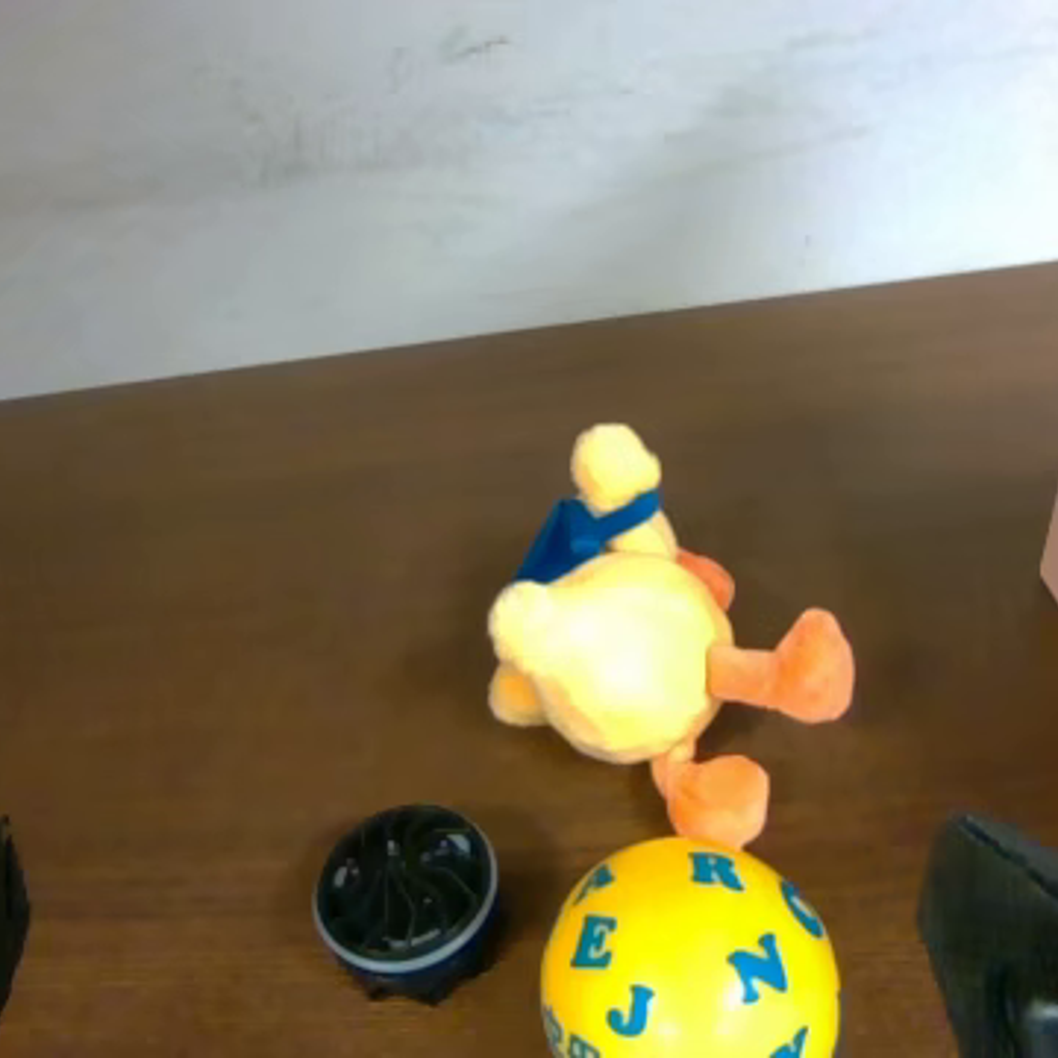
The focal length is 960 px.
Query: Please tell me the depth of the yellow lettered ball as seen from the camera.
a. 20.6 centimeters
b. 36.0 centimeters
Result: a.
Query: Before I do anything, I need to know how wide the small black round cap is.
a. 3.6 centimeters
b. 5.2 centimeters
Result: b.
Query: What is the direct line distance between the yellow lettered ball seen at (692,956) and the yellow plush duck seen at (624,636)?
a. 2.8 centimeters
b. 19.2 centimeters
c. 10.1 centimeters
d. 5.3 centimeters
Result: c.
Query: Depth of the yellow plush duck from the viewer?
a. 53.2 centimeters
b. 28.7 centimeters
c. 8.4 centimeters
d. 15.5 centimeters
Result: b.
